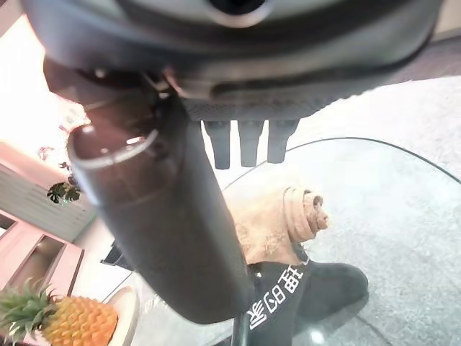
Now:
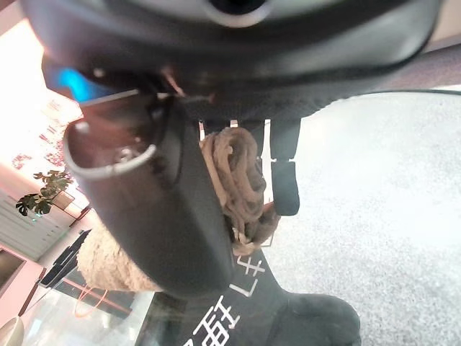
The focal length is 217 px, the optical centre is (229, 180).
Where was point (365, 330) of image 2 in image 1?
[372, 288]
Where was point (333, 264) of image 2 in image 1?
[347, 240]
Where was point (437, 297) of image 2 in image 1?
[427, 263]
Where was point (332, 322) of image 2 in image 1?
[347, 282]
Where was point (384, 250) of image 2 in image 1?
[388, 228]
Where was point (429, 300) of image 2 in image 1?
[421, 265]
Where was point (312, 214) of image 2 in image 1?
[328, 198]
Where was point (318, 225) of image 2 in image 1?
[334, 208]
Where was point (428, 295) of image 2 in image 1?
[421, 261]
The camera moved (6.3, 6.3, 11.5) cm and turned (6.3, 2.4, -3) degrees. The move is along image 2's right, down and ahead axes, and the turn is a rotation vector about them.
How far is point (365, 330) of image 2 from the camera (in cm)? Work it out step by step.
Same point in image 1: (372, 288)
Lens distortion: small
Without the rotation = (372, 288) rotated by (-6.3, -2.4, 3) degrees = (361, 324)
Shift in y = 324 - 330 = -6 px, too small to triangulate
Depth: about 36.2 cm
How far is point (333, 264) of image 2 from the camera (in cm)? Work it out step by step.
Same point in image 1: (347, 240)
Lens distortion: small
Without the rotation = (347, 240) rotated by (-6.3, -2.4, 3) degrees = (336, 271)
Shift in y = 271 - 264 = 7 px, too small to triangulate
Depth: about 47.6 cm
